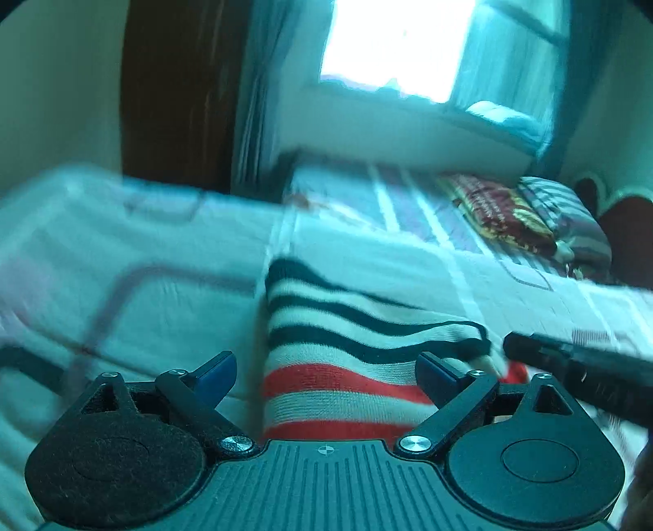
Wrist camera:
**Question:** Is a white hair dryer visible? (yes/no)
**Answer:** No.

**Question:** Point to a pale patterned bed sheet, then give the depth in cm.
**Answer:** 143,286, 21 centimetres

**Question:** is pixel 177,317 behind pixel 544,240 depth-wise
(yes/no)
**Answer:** No.

